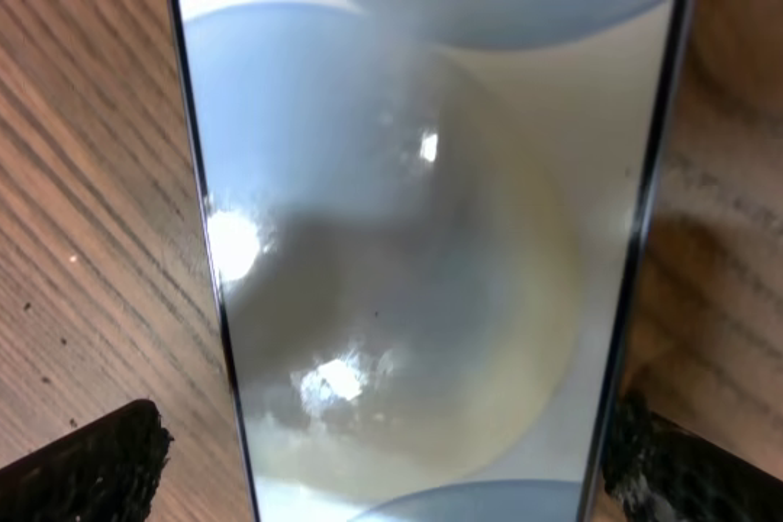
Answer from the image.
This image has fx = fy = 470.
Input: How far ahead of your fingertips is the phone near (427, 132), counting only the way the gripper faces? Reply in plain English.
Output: Projected onto the approach axis, the distance from the fingertips to the phone comes to 0.3 in.
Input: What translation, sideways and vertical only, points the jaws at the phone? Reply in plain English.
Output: The alignment correction needed for the phone in the gripper's frame is 0.2 in to the right and 2.3 in up.
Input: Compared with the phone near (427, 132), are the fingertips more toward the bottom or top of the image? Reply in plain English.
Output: The fingertips are closer to the bottom edge than the phone near (427, 132).
